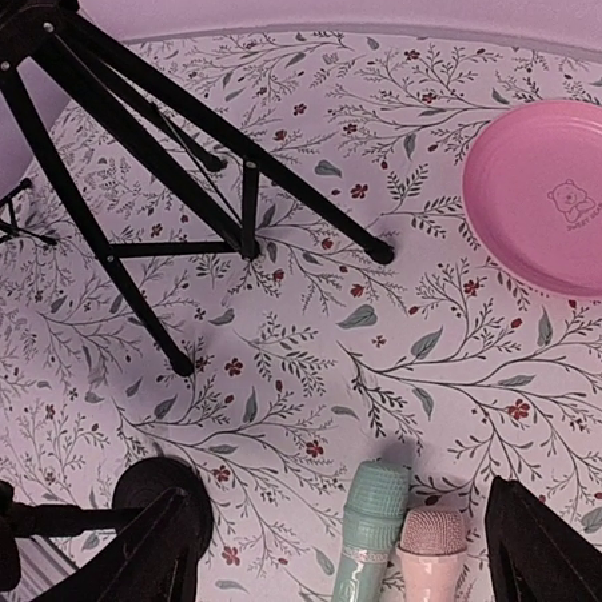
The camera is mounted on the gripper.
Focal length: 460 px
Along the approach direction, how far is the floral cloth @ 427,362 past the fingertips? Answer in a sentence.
The forward distance from the fingertips along the tool axis to the floral cloth @ 427,362 is 22.5 cm.
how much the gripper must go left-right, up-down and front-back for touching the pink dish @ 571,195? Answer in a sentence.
The fingertips will meet the pink dish @ 571,195 after a gripper-frame move of 20.7 cm right, 0.1 cm up and 29.1 cm forward.
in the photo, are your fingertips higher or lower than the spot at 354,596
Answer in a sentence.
In the photo, the fingertips appear higher than the spot at 354,596.
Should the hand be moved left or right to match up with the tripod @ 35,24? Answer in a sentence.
To grasp the tripod @ 35,24, the jaws have to slide left.
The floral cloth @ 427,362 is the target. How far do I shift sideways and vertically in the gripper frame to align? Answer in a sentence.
The alignment correction needed for the floral cloth @ 427,362 in the tool frame is 7.2 cm right and 12.0 cm down.
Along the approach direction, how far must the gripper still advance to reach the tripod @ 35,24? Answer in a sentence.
The along-axis distance from the fingertips to the tripod @ 35,24 works out to 14.0 cm.
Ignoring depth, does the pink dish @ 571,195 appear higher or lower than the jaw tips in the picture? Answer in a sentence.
The pink dish @ 571,195 is higher in the picture.
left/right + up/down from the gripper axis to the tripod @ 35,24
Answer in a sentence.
To center the tripod @ 35,24 on the tool axis, the gripper moves 14.7 cm left and 13.0 cm up.
